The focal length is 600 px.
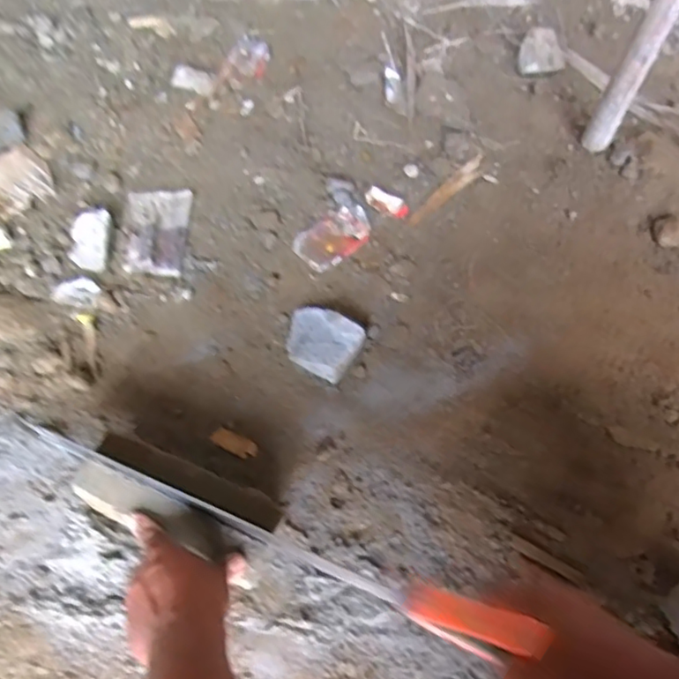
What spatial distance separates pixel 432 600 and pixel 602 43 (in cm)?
105.6

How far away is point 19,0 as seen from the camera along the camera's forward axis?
1121 mm

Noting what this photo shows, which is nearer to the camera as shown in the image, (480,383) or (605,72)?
(480,383)

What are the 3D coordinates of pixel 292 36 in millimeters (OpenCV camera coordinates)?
(-85, -546, 1072)

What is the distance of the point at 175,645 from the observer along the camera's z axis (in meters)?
0.369

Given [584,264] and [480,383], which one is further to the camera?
[584,264]

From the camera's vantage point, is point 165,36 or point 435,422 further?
point 165,36

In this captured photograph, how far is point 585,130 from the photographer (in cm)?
98.8

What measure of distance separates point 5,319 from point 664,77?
113.3cm

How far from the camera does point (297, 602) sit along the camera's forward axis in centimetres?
59.5

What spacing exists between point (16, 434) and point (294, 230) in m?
0.446

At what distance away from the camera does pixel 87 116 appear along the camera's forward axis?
0.958m

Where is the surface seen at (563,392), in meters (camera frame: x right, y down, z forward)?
(0.289, 0.069, 0.765)

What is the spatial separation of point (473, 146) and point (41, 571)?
828 mm

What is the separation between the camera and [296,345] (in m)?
0.756

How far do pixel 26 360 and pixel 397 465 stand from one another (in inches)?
18.39

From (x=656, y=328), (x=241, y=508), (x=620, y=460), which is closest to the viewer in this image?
(x=241, y=508)

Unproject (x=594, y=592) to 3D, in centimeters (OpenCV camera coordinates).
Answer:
(27.4, 27.1, 63.8)

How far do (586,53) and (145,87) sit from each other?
0.775 metres

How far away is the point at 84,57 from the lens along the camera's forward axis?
3.402ft

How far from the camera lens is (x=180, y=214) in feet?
2.842

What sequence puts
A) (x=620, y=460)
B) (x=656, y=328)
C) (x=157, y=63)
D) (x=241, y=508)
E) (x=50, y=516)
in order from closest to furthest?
(x=241, y=508)
(x=50, y=516)
(x=620, y=460)
(x=656, y=328)
(x=157, y=63)

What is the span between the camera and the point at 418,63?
3.383ft
